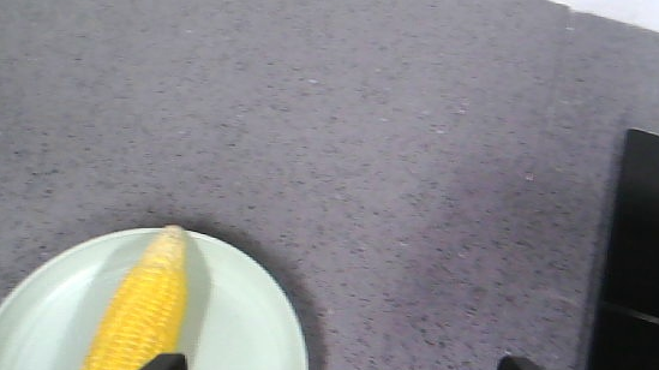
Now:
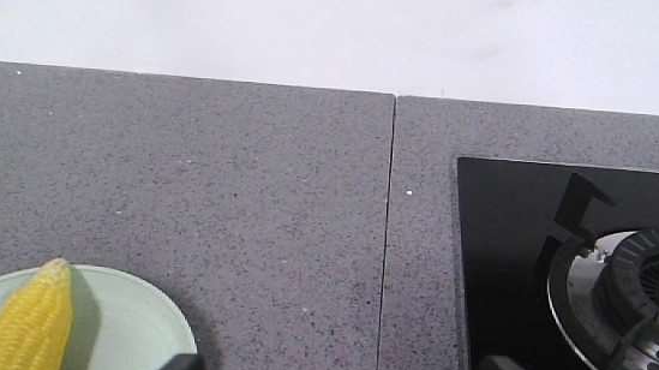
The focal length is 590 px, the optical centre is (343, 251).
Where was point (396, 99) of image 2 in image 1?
[572, 16]
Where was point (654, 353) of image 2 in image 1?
out of view
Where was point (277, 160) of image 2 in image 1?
[412, 95]
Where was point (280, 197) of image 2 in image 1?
[408, 152]
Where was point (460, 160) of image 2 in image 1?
[630, 132]
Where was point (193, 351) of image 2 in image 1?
[302, 361]
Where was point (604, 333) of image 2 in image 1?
out of view
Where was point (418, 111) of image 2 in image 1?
[593, 40]
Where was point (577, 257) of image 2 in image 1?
out of view
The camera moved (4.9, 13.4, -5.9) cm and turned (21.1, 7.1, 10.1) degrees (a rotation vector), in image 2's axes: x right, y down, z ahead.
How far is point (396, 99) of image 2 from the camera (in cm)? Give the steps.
Same point in image 1: (572, 16)
Lens distortion: small
With the camera's turn undone = (572, 16) rotated by (-21.1, -7.1, -10.1) degrees = (455, 222)
Disparity in y = 222 − 99 = 123 px
Pixels from centre = 222 − 251 = -29 px
Depth = (focal length × move down − pixels from centre × move ahead) / disparity = (590 × 13.4 − (-29) × (-5.9)) / 123 = (7906 − 171.1) / 123 = 7734.9 / 123 = 62.9 cm
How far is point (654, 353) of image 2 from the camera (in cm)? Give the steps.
Same point in image 1: out of view, so can't triangulate
Estimated depth ≈ 38.3 cm
